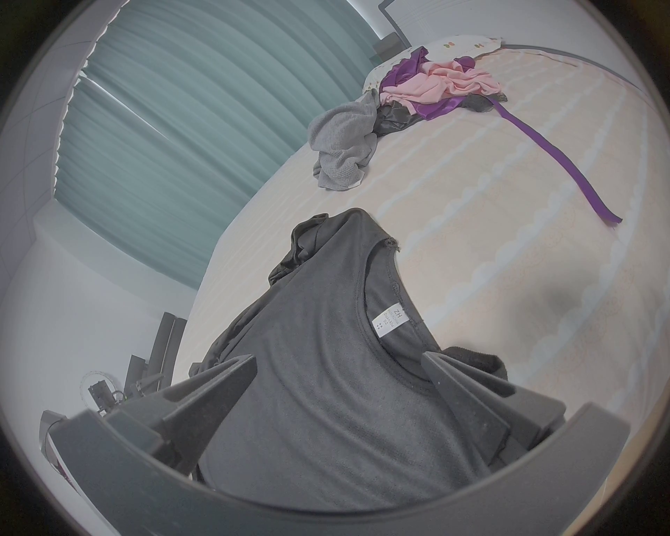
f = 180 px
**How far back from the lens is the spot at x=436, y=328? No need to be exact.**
13 cm

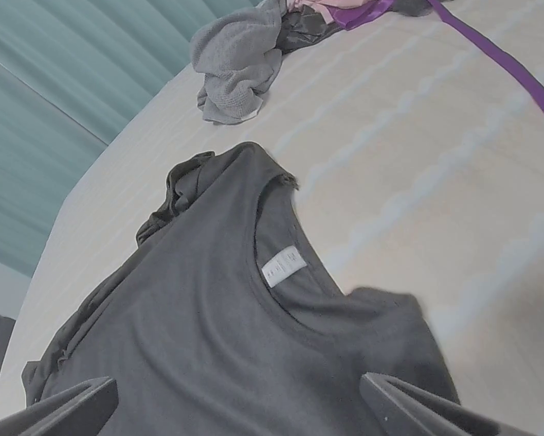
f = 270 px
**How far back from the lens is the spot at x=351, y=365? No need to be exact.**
14 cm

